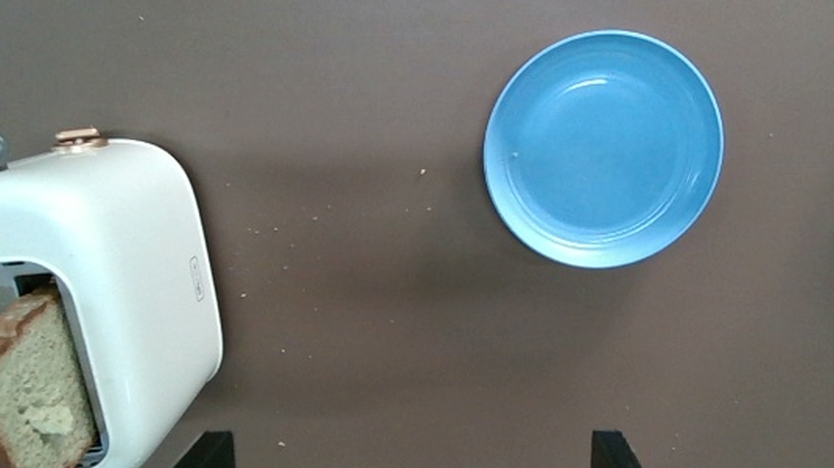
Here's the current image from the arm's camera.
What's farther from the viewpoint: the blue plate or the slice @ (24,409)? blue plate
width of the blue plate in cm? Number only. 19.6
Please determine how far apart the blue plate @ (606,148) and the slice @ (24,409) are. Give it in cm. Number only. 44.4
